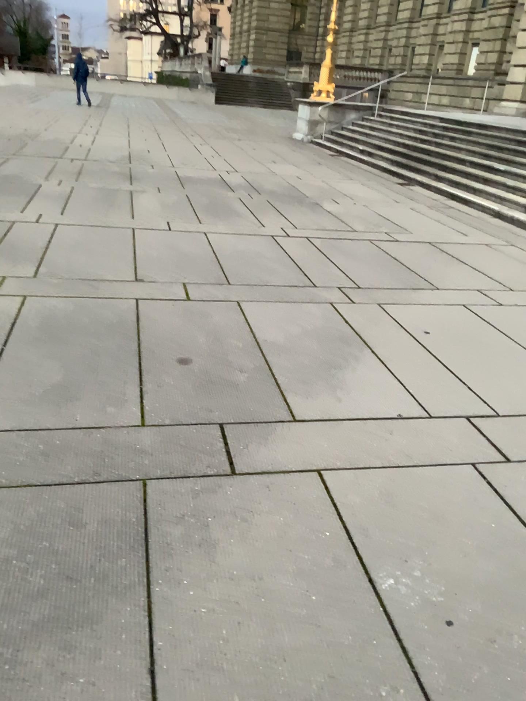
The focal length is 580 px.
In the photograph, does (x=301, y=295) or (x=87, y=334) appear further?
(x=301, y=295)

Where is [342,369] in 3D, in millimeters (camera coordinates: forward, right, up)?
(3441, 477, -159)

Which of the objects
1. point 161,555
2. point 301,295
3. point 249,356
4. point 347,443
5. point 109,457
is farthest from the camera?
point 301,295

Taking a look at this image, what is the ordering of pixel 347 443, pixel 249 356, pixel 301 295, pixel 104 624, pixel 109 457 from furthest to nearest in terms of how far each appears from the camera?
pixel 301 295 > pixel 249 356 > pixel 347 443 > pixel 109 457 > pixel 104 624

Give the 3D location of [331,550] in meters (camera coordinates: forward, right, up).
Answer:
(2.07, 0.25, -0.74)

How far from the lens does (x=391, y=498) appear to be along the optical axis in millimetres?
2381

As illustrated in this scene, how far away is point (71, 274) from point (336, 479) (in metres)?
2.89

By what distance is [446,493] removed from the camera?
8.03 feet

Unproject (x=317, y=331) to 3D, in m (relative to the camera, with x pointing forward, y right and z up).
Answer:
(3.94, 0.38, 0.08)

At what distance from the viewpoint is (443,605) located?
1899mm

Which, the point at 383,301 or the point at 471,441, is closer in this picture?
the point at 471,441

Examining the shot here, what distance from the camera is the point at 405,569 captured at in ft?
6.64

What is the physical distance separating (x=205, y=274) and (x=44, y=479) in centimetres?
274

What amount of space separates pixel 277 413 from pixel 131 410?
71 cm

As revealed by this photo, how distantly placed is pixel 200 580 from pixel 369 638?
1.83ft

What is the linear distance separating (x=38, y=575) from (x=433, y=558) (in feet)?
4.42

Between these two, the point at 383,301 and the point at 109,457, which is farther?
the point at 383,301

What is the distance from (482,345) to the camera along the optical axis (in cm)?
401

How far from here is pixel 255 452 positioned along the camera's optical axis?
260cm

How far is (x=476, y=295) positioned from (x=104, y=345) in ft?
10.5

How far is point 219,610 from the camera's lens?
5.87 ft

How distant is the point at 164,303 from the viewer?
13.5 feet

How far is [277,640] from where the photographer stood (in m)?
1.72
